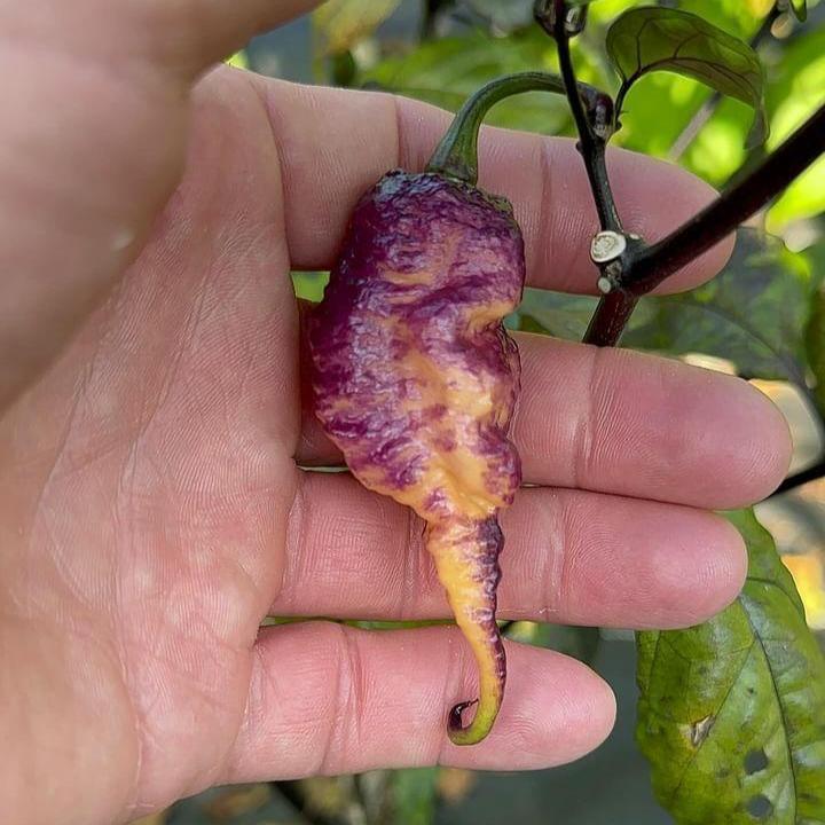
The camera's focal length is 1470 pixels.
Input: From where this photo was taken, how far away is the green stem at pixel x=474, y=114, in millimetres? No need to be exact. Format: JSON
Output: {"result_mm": 235}
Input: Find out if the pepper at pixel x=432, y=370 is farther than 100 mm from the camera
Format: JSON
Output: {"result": true}
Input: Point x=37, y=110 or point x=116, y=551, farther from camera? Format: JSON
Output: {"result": "point x=116, y=551"}
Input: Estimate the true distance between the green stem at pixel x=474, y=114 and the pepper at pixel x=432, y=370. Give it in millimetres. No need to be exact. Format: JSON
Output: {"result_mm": 43}
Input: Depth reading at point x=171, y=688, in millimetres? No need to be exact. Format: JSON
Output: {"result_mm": 239}
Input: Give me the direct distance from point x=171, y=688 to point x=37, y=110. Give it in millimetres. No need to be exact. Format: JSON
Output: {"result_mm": 99}
